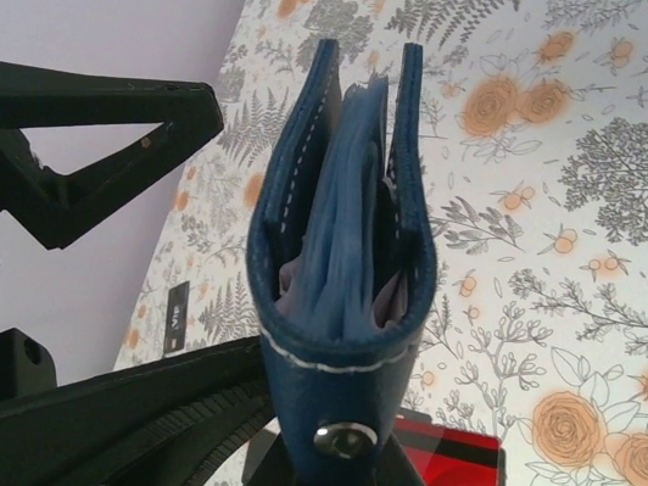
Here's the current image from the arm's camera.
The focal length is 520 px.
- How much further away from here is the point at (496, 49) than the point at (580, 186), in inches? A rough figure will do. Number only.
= 3
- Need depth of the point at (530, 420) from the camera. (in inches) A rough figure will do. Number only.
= 12
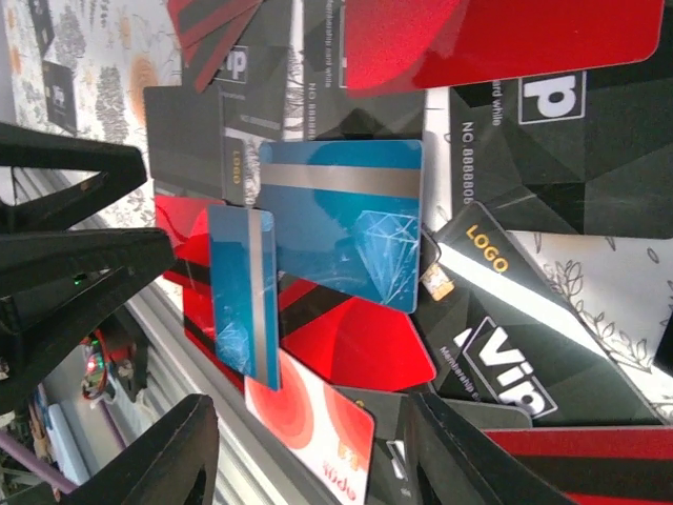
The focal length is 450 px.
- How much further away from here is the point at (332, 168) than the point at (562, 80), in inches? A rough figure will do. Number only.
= 2
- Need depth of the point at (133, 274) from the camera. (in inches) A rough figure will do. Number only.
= 6
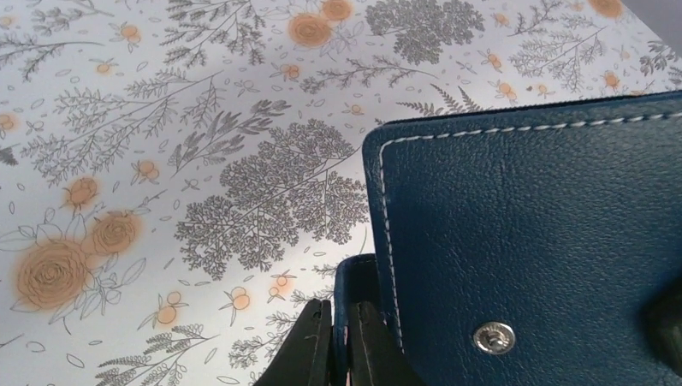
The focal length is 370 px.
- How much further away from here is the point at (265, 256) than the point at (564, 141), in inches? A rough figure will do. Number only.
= 8
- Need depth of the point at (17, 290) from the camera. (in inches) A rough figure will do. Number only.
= 9
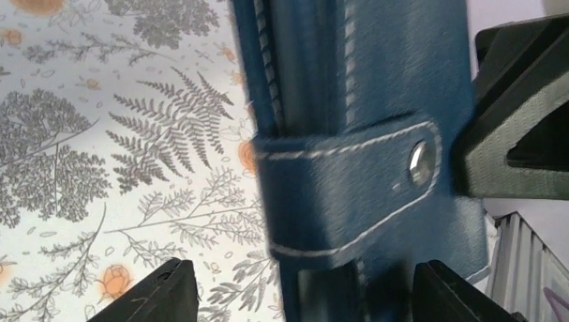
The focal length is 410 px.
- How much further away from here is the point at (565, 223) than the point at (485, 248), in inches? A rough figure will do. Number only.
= 21
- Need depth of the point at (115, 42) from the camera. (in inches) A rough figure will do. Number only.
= 15
